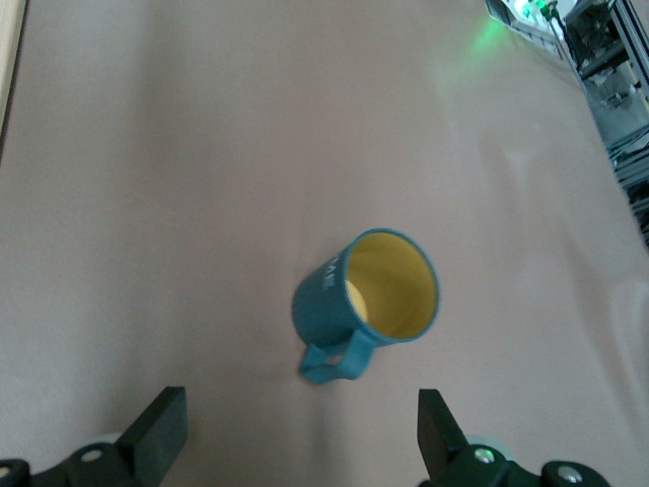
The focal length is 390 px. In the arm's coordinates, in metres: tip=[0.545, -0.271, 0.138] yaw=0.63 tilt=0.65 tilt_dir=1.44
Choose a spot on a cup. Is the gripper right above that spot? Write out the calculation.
Cup: pixel (392, 294)
Where the gripper would land: (241, 398)
Gap right in the image ≈ 0.103 m
Gap up in the image ≈ 0.071 m
Image right, in the arm's axes = (cos(yaw), sin(yaw)) = (cos(0.63), sin(0.63)) = (0.808, 0.589)
Image up, in the arm's axes = (-sin(yaw), cos(yaw)) = (-0.589, 0.808)
Move = gap right · image right + gap up · image up = 0.103 · (0.808, 0.589) + 0.071 · (-0.589, 0.808) = (0.041, 0.118) m
Target = tip + move = (0.545, -0.271) + (0.041, 0.118) = (0.586, -0.153) m
Length of the move = √(0.041² + 0.118²) = 0.125 m
Lined up (within 0.02 m)? 0.125 ≥ 0.02, so no
